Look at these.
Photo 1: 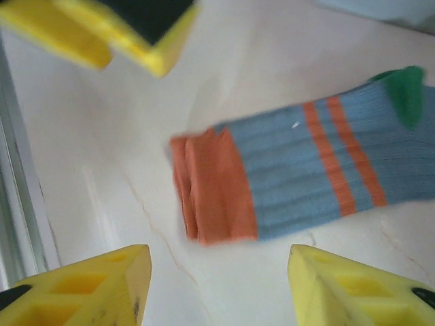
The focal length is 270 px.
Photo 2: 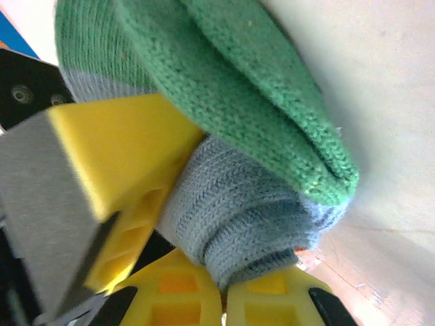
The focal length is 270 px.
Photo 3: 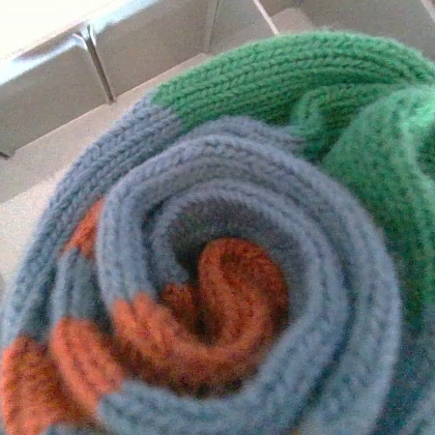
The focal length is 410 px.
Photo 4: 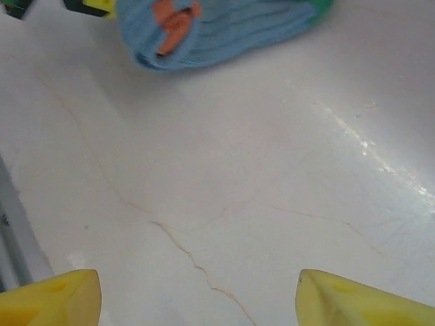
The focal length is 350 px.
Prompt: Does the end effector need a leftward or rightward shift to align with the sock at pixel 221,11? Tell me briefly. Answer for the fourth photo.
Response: right

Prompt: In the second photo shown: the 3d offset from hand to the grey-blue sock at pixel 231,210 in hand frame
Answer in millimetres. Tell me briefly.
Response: Estimate: 2 millimeters right, 35 millimeters up and 20 millimeters back.

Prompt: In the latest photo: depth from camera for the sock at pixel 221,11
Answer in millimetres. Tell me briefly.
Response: Its depth is about 226 millimeters.

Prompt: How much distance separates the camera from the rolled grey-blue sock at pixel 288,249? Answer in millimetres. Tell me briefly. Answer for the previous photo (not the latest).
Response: Somewhere near 64 millimeters.

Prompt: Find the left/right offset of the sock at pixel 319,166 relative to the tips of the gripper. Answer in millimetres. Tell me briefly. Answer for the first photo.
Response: That's 71 millimeters right.

